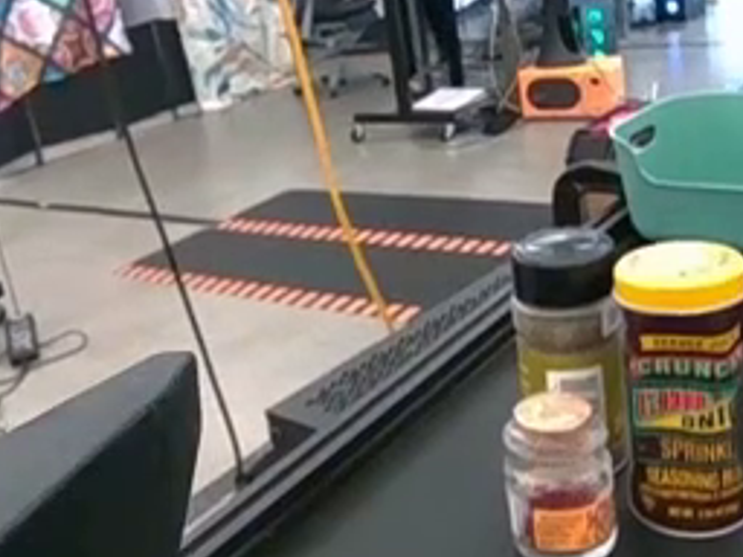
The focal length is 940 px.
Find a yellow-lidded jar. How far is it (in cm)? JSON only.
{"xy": [683, 387], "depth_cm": 35.3}
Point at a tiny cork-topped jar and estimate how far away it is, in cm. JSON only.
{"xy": [555, 480], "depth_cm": 35.2}
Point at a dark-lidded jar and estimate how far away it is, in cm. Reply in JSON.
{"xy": [567, 343], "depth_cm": 39.4}
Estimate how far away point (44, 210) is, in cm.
442.3
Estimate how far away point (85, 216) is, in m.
4.215
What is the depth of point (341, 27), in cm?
532.3
